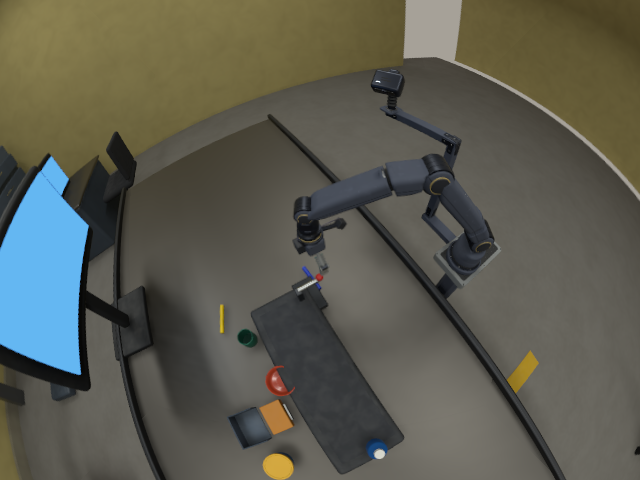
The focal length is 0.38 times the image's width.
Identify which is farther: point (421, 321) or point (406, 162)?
point (421, 321)

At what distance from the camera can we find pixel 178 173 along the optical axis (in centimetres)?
139.4

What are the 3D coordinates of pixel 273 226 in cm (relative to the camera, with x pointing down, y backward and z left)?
(-5.9, -105.2, 20.4)

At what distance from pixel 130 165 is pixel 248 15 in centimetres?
311.2

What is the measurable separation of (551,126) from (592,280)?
13.459 ft

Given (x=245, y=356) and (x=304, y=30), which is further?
(x=304, y=30)

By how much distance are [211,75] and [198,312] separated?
13.894ft

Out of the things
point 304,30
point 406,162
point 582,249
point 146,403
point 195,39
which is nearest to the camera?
point 406,162

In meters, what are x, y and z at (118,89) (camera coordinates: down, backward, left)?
(-2.481, -2.477, 3.322)

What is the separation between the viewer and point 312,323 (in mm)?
762

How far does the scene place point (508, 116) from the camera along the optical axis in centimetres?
330.7

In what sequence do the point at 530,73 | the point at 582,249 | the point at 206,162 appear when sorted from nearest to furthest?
1. the point at 206,162
2. the point at 582,249
3. the point at 530,73

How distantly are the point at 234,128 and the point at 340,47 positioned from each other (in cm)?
291.8

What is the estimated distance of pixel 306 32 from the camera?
11.248 feet

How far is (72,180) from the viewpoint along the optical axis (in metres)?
2.060

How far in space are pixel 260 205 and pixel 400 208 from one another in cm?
146.9

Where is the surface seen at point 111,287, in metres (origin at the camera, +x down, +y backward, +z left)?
(0.518, -1.936, 2.273)

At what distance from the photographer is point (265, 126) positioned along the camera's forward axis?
159.0 centimetres

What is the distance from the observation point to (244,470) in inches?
19.95

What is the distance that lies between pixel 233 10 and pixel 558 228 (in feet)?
18.302

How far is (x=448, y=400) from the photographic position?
1.937 ft

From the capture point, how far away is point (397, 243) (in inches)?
35.45

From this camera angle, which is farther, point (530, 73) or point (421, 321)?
point (530, 73)
